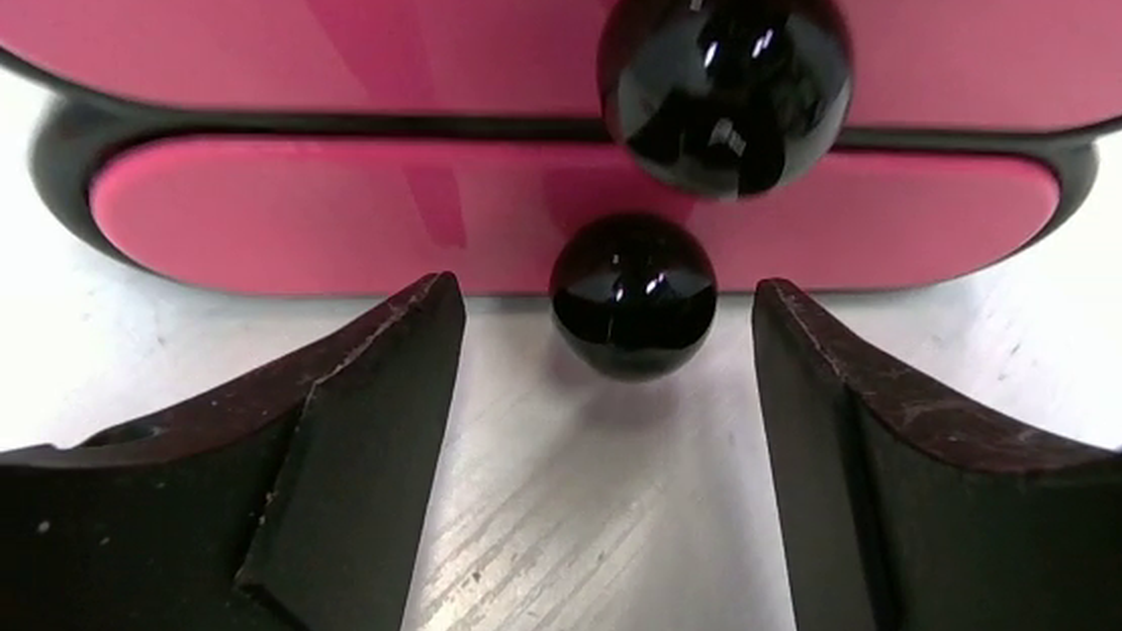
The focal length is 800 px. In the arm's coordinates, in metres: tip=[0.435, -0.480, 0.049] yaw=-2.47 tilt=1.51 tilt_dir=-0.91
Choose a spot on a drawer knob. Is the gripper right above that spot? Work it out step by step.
Drawer knob: pixel (633, 296)
Going straight down, the gripper lands at: (603, 294)
Gap right in the picture ≈ 0.003 m
Gap up in the picture ≈ -0.010 m
Picture right, in the arm's axes = (cos(yaw), sin(yaw)) = (cos(-2.47), sin(-2.47)) = (-0.783, -0.622)
Picture up, in the arm's axes = (-sin(yaw), cos(yaw)) = (0.622, -0.783)
Move = gap right * picture right + gap up * picture up = 0.003 * (-0.783, -0.622) + (-0.010) * (0.622, -0.783) = (-0.009, 0.006) m
Target = tip + move = (0.435, -0.480) + (-0.009, 0.006) = (0.426, -0.474) m
Distance to move = sqrt((-0.009)^2 + 0.006^2) = 0.011 m
Lined up (within 0.02 m)? 0.011 < 0.02, so yes
